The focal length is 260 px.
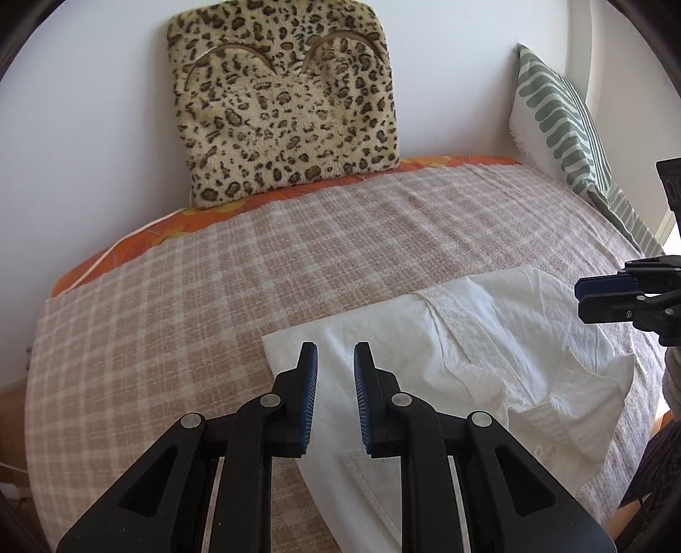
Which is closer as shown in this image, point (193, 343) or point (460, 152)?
point (193, 343)

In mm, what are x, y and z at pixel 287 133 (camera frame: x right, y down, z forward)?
(-73, -226, 347)

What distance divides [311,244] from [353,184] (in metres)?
0.155

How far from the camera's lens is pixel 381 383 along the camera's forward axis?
82 millimetres

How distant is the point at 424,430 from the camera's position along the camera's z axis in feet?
0.193

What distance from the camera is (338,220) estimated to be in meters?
0.312

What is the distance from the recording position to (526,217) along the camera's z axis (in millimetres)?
336

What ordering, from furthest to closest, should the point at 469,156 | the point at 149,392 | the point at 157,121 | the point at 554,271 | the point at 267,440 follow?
1. the point at 469,156
2. the point at 157,121
3. the point at 554,271
4. the point at 149,392
5. the point at 267,440

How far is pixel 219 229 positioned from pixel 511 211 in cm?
43.5

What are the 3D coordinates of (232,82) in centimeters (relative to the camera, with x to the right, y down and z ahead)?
(-15.1, -29.3, 27.8)

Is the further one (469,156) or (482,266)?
(469,156)

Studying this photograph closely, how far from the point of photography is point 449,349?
0.152 m

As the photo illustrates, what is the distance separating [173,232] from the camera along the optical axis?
319 mm

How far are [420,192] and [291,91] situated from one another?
0.828 ft

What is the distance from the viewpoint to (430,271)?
252mm

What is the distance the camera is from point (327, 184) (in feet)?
1.260

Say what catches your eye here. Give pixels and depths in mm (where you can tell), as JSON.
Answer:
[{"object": "checked blanket", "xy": [213, 277], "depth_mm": 248}, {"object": "green striped pillow", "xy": [558, 115]}, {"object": "white button-up shirt", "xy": [490, 340], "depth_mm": 157}, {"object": "leopard cushion", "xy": [281, 106], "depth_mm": 324}]

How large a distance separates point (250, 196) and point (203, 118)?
0.147 m
